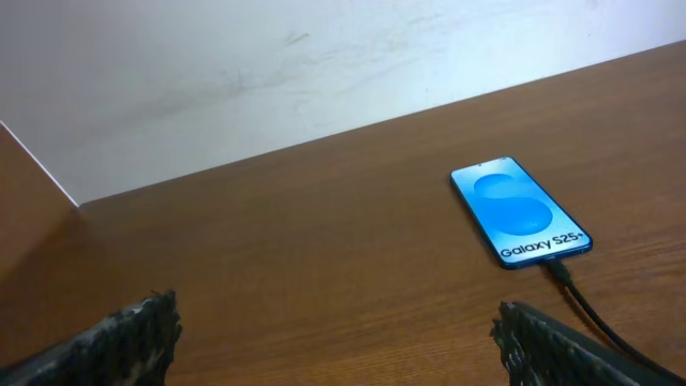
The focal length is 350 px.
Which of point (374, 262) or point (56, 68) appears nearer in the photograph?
point (374, 262)

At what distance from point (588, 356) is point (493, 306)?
0.23 meters

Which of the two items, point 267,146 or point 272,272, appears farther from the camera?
point 267,146

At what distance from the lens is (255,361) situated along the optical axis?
29.0 centimetres

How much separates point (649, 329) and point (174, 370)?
14.41 inches

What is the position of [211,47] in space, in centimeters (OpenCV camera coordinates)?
(-20.8, -23.0, 54.6)

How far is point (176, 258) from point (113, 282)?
0.279ft

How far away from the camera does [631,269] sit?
26.7 centimetres

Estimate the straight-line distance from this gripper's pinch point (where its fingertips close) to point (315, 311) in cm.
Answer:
23.5

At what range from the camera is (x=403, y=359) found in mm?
257

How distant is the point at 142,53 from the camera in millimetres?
546

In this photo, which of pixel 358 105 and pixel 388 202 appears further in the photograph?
pixel 358 105

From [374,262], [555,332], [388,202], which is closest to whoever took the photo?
[555,332]

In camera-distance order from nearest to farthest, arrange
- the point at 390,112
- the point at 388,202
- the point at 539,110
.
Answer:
the point at 388,202
the point at 539,110
the point at 390,112

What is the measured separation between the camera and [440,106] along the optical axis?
23.94 inches

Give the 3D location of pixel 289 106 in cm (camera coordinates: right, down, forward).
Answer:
(-9.3, -15.0, 60.1)

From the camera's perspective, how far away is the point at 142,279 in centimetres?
42.8

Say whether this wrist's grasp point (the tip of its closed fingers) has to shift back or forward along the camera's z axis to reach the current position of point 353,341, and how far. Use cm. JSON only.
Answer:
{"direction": "forward", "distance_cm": 18.6}

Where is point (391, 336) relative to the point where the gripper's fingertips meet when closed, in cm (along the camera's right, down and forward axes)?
(3.9, 7.9, 18.1)

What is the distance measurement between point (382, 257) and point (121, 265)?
36.1 cm

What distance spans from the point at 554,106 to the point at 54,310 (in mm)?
719

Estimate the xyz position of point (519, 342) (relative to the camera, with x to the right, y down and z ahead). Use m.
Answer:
(0.046, 0.039, 0.090)

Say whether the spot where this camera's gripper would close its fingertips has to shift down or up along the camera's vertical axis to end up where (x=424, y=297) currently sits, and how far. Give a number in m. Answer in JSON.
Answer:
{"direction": "down", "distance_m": 0.055}

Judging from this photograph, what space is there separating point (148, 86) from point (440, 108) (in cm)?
49.2

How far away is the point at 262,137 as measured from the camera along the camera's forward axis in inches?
24.81

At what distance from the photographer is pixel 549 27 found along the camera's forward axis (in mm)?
543

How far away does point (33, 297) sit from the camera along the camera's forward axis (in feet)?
1.50
